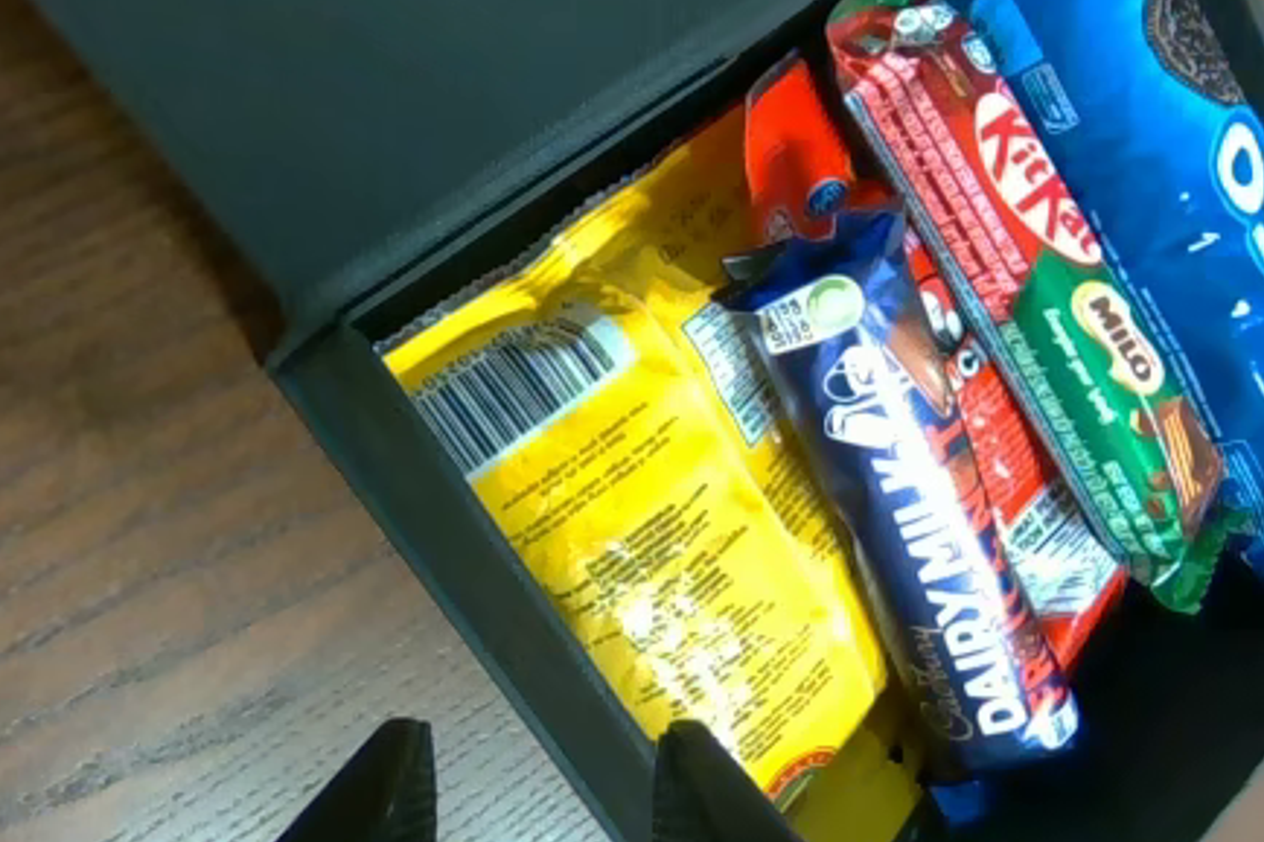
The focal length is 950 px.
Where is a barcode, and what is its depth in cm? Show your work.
Location: (514, 386)
Opposite edges: (496, 338), (551, 417)
Size in the image = √((551 - 496)² + (417 - 338)²) = 96 px
Actual size ≈ 1.8 cm
Depth = focal length · actual size / size in the image = 950 · 1.8 / 96 = 17.8 cm
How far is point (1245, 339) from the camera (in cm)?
19.0
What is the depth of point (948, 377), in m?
0.182
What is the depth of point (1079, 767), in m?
0.211
